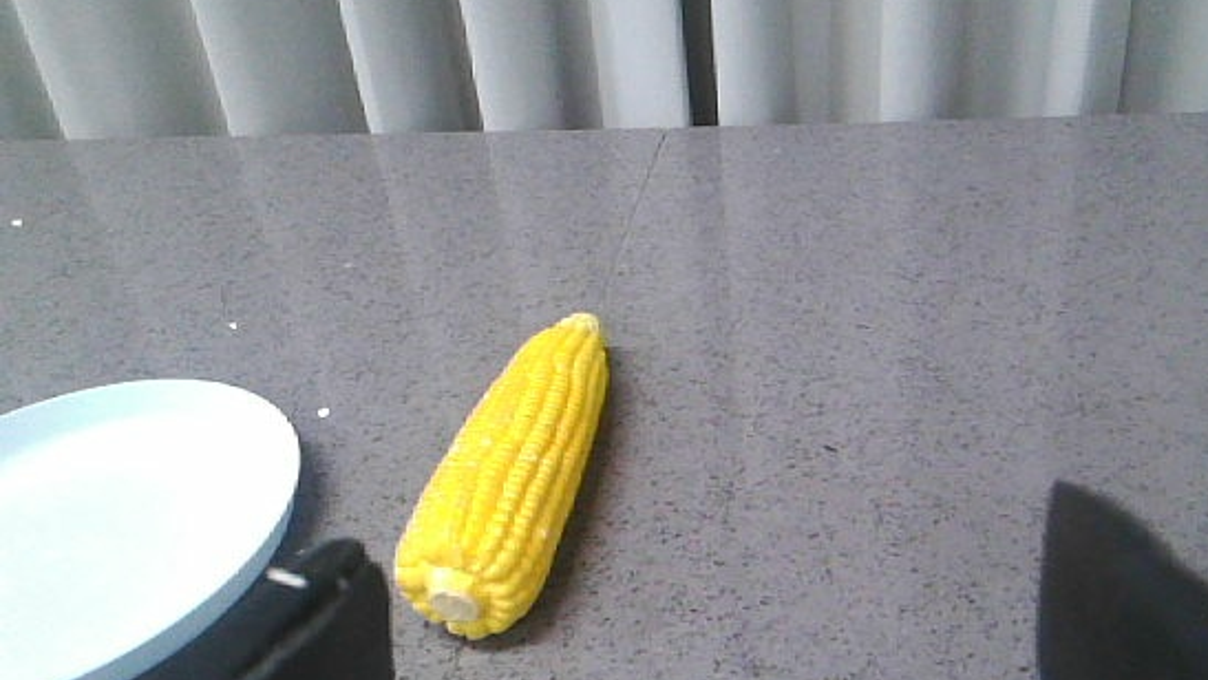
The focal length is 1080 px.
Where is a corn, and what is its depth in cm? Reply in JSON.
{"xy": [478, 542], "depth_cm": 35.9}
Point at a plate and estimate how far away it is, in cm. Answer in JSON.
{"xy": [144, 491], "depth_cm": 45.4}
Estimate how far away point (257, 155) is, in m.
0.782
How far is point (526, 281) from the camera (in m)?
0.597
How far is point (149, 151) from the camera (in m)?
0.807
